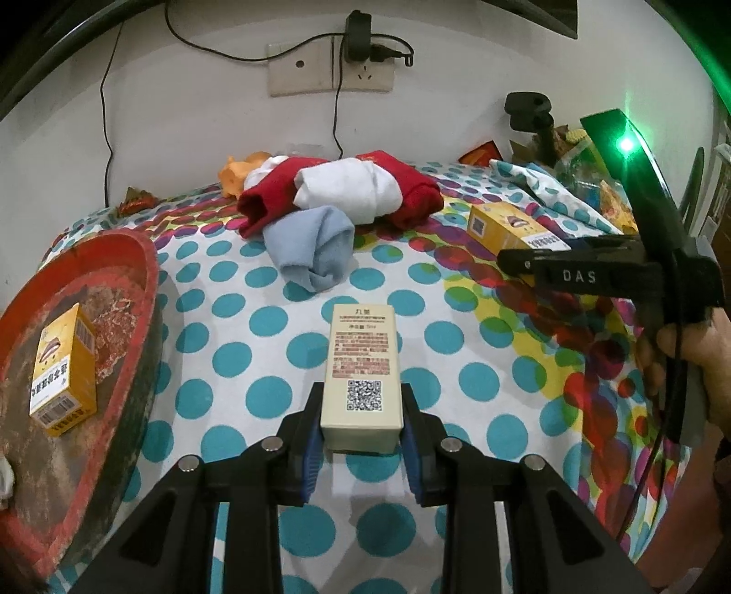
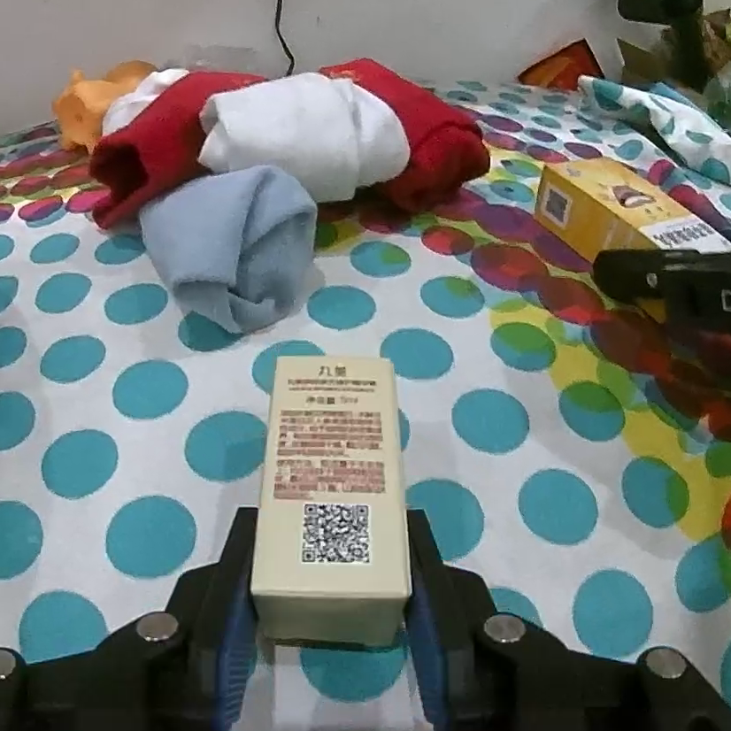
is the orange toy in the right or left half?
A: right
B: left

B: left

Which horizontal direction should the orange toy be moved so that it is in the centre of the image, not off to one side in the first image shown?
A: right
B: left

A: right

